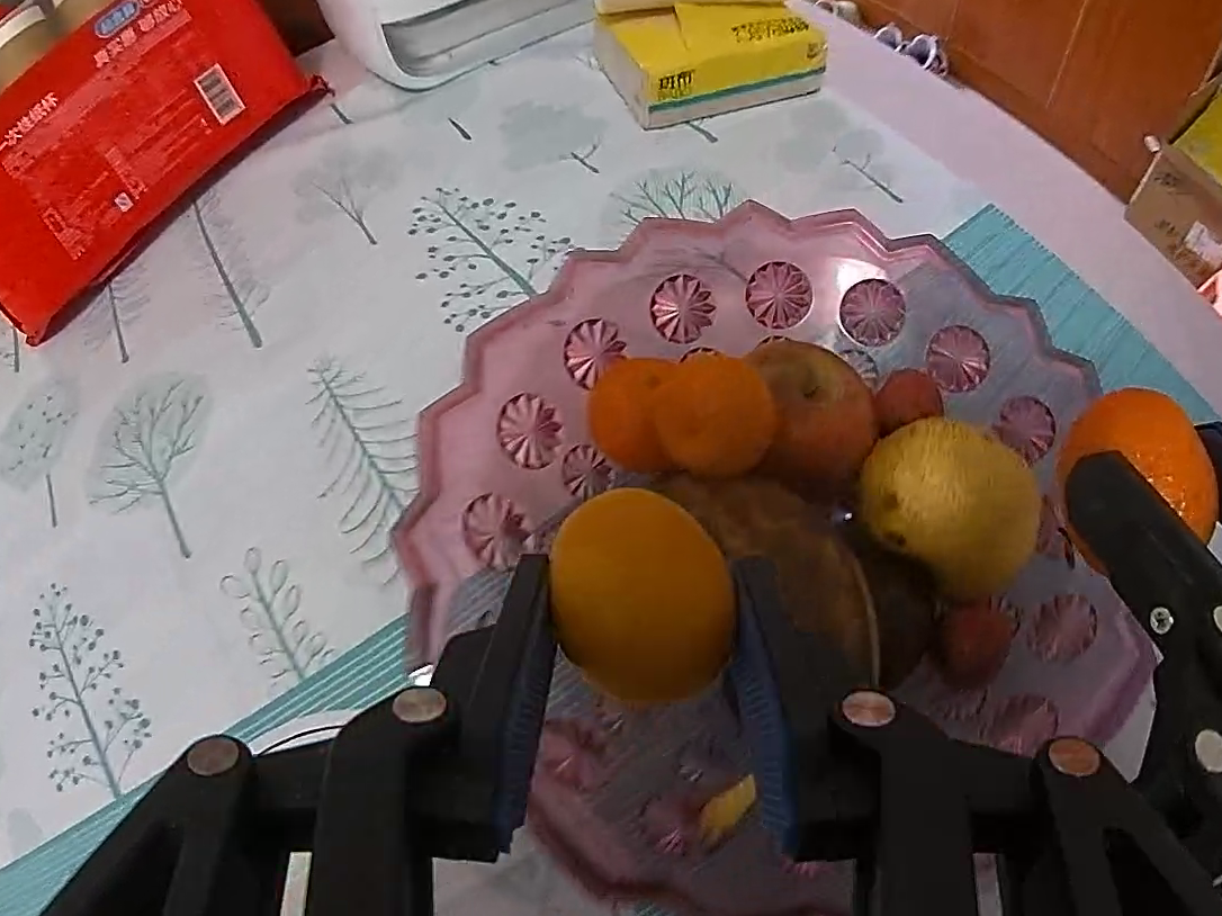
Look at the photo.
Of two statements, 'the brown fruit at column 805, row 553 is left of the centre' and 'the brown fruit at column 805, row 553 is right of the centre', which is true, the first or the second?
the second

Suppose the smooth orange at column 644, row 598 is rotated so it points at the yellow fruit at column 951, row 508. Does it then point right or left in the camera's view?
right

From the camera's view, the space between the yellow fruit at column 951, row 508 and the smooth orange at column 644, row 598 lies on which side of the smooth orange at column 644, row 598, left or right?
right

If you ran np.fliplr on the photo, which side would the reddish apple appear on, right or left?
left

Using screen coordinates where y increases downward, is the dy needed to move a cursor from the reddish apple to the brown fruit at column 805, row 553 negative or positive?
positive

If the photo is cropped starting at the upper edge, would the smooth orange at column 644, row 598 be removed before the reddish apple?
no

